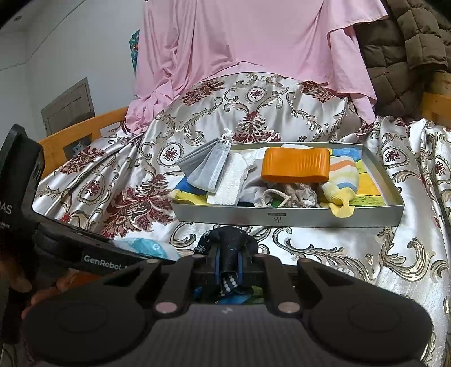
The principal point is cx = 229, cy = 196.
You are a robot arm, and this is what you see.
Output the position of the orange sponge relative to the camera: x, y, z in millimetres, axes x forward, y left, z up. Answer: (267, -73, 41)
